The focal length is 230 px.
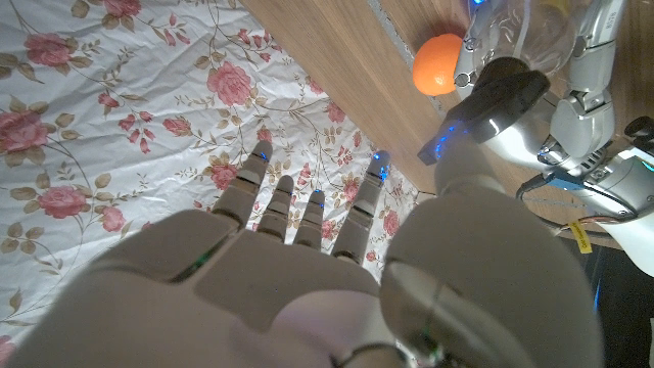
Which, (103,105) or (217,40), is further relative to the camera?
(217,40)

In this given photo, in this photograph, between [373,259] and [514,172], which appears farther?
[373,259]

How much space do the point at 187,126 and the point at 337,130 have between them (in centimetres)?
35.0

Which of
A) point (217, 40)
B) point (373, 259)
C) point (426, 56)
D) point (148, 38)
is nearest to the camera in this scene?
point (426, 56)

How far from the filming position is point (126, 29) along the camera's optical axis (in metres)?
0.379

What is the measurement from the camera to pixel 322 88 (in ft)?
1.913

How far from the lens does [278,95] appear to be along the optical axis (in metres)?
0.534

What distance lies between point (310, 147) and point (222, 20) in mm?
293

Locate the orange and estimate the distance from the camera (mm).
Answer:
(439, 62), 303 mm

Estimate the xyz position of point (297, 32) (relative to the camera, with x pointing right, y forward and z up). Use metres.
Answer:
(-0.066, 0.455, 0.294)

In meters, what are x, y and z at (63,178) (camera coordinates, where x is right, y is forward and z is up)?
(-0.413, 0.354, 0.019)

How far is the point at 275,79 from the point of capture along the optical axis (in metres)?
0.523

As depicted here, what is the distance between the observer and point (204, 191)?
471mm

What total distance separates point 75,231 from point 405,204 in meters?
0.805

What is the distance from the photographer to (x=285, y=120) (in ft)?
1.793

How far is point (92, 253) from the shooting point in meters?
0.385

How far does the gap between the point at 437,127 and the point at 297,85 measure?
337 millimetres

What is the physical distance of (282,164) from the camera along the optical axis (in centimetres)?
54.3
